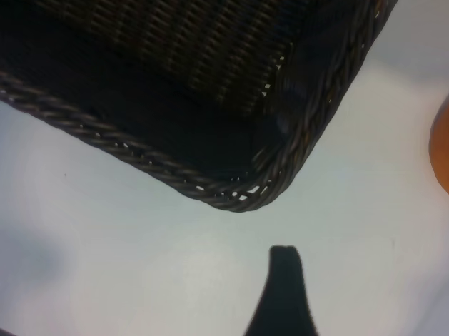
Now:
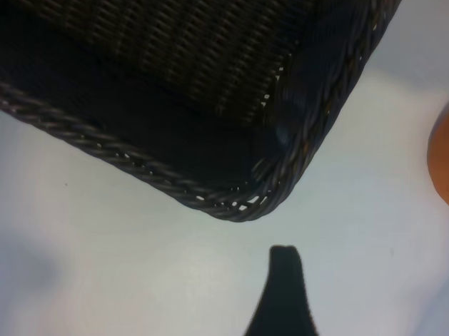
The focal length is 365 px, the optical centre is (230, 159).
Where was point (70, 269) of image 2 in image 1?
[70, 259]
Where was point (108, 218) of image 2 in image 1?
[107, 209]
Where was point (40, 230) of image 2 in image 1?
[40, 220]
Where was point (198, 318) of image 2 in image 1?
[196, 309]
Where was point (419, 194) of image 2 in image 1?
[419, 187]
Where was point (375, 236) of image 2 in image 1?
[374, 229]
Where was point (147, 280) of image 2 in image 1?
[146, 271]
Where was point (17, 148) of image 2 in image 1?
[17, 138]
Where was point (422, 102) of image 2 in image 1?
[424, 95]
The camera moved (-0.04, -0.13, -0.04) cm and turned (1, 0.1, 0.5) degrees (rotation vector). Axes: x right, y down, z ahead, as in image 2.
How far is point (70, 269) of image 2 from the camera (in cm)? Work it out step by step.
Match in image 1: (70, 259)
Lens distortion: small
Without the rotation = (70, 259) rotated by (-1, -0.1, -0.5) degrees = (69, 267)
Disparity in y = 267 − 269 = -2 px, too small to triangulate
Depth by eye ≈ 32.1 cm
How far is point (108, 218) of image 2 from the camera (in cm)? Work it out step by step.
Match in image 1: (107, 209)
Lens distortion: small
Without the rotation = (107, 209) rotated by (-1, -0.1, -0.5) degrees = (106, 217)
Disparity in x = 106 − 108 = -2 px, too small to triangulate
Depth by eye ≈ 31.9 cm
